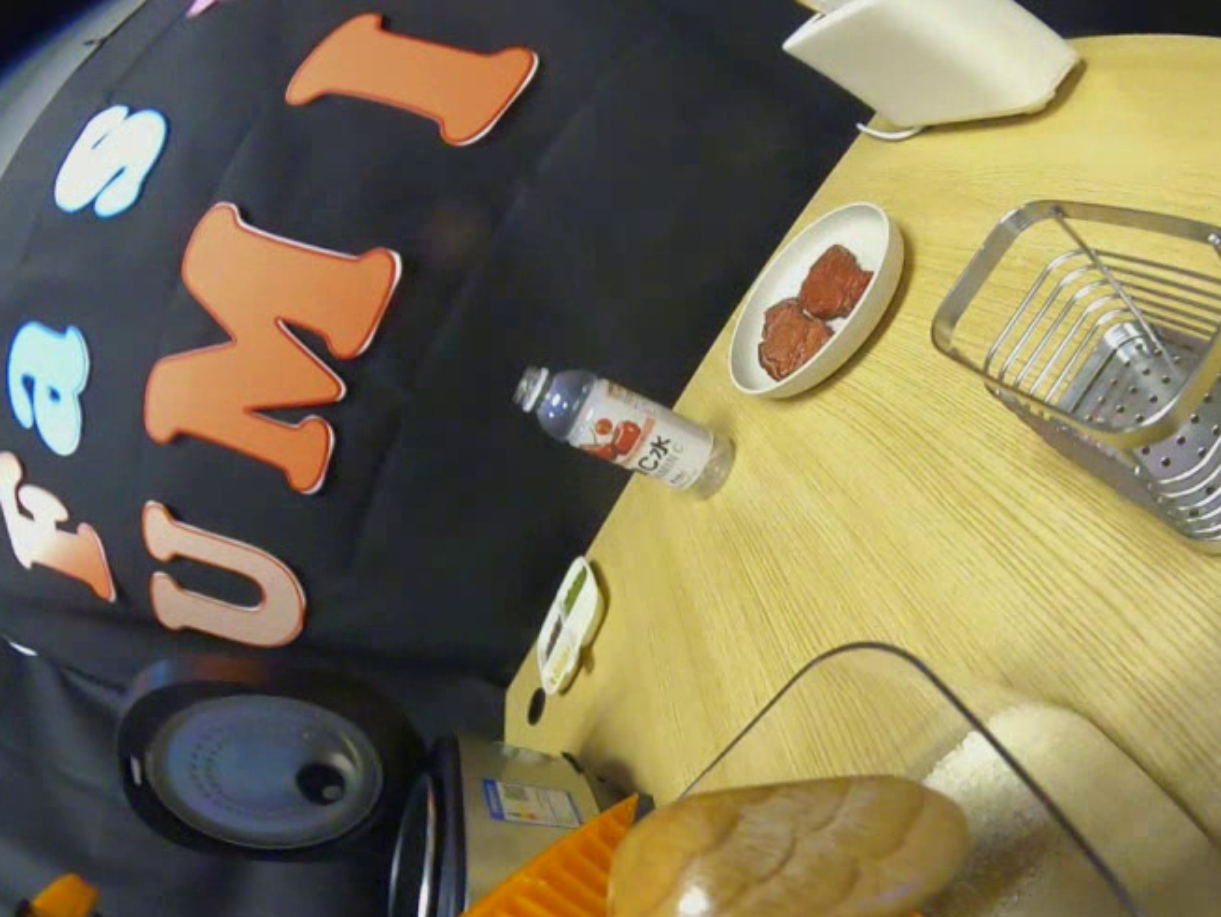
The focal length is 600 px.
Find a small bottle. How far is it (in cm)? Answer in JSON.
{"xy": [590, 413], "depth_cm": 44.5}
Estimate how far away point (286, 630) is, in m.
0.820
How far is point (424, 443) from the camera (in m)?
0.701
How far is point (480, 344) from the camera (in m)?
0.645
